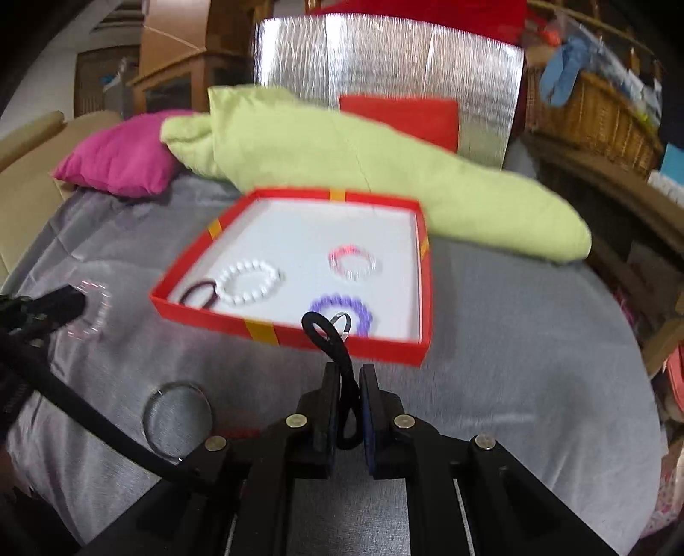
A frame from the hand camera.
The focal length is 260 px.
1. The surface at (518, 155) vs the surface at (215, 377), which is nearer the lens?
surface at (215, 377)
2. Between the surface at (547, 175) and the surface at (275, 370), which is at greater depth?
surface at (547, 175)
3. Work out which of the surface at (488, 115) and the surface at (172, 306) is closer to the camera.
surface at (172, 306)
